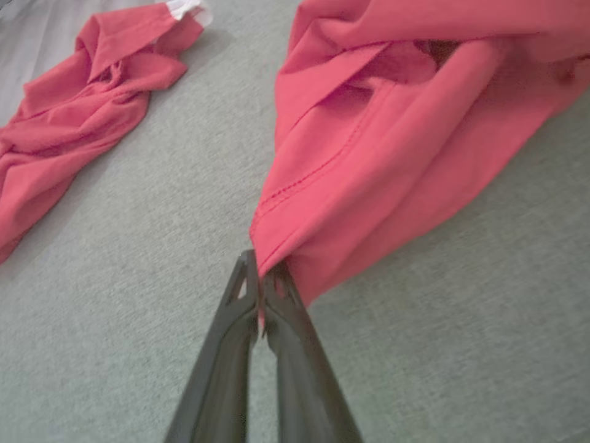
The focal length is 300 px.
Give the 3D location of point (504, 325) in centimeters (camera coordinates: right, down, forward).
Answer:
(7.9, 4.0, 11.9)

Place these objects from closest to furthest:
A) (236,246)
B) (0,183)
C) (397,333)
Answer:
(397,333) → (236,246) → (0,183)

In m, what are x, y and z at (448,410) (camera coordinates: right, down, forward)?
(0.057, 0.070, 0.112)

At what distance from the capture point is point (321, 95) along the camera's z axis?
142 mm

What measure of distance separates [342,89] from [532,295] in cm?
11.5

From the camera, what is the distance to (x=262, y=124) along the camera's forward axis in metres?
0.178

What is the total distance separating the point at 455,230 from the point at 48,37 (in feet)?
7.255

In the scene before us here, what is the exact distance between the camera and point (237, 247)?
5.94 inches

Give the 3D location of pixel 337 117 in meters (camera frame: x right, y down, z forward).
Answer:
(0.018, -0.045, 0.133)

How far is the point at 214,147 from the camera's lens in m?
0.180

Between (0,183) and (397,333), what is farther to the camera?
(0,183)

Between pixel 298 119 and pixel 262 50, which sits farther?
pixel 262 50

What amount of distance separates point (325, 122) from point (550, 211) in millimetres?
98

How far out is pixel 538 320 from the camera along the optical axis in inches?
4.63

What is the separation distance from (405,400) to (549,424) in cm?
4.7

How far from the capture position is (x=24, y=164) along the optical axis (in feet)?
0.599

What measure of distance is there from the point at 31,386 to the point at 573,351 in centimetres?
26.0

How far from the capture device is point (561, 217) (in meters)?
0.128

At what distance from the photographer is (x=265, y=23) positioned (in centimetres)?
22.0

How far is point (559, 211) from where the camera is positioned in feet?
0.422

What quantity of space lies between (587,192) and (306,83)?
0.128 meters

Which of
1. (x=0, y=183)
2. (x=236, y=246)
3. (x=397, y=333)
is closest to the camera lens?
(x=397, y=333)

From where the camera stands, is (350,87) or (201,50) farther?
(201,50)
